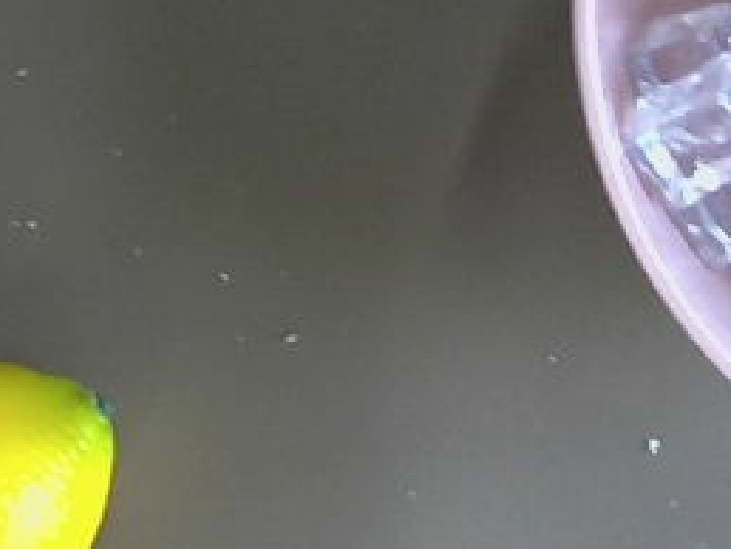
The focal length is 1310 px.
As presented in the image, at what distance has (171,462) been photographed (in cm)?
36.2

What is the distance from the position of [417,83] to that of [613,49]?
0.08m

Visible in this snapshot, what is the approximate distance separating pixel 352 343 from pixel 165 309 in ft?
0.16

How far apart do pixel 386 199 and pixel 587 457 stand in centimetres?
8.6

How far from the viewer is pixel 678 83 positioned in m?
0.27

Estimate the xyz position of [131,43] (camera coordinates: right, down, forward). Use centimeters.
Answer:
(-6.0, -6.0, 34.4)

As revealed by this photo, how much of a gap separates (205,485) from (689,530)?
0.424 ft

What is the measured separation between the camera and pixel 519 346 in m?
0.34

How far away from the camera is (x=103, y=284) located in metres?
0.35

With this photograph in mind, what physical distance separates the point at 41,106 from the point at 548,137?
0.433ft

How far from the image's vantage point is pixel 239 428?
1.174ft

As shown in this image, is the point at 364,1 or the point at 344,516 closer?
the point at 364,1

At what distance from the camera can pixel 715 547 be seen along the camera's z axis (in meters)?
0.35

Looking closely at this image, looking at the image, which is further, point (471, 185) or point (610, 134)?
point (471, 185)

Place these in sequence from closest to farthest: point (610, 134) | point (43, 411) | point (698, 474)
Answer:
point (610, 134), point (43, 411), point (698, 474)

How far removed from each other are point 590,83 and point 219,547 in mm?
185

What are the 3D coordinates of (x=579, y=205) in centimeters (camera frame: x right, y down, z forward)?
(5.5, -1.8, 33.7)

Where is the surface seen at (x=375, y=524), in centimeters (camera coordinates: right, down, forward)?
(0.3, 6.6, 35.8)

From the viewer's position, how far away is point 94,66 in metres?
0.35

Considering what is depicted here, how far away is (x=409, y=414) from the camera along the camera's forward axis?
13.85 inches

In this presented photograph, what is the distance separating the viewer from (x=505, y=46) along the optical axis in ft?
1.09

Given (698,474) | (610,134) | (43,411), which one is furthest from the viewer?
(698,474)

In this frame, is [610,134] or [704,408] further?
[704,408]
